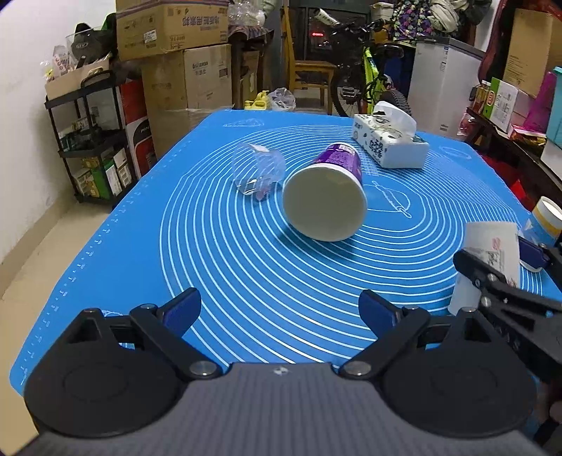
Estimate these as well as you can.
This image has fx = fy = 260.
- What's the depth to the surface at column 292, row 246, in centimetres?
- 26.0 cm.
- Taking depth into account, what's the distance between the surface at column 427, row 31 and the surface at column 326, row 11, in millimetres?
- 1374 mm.
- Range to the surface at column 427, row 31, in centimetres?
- 135.0 cm.
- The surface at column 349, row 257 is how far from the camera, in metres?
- 0.252 m.
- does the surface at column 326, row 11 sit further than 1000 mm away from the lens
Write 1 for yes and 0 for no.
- 1
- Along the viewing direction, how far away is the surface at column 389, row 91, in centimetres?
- 84.1 cm.
